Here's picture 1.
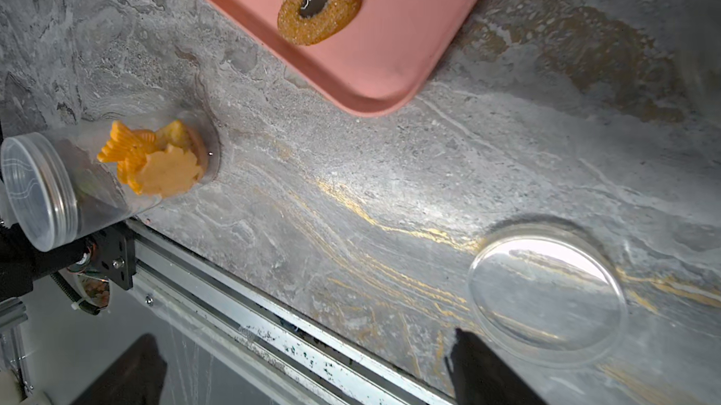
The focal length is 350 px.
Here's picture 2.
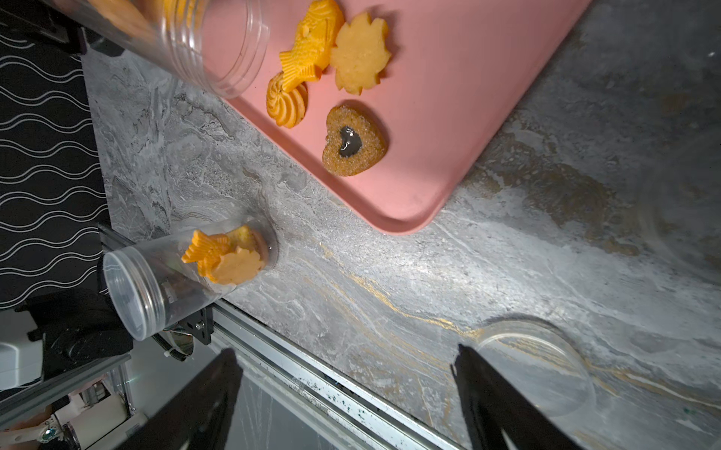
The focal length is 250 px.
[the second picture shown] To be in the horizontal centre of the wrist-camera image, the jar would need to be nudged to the right.
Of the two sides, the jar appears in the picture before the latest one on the left.
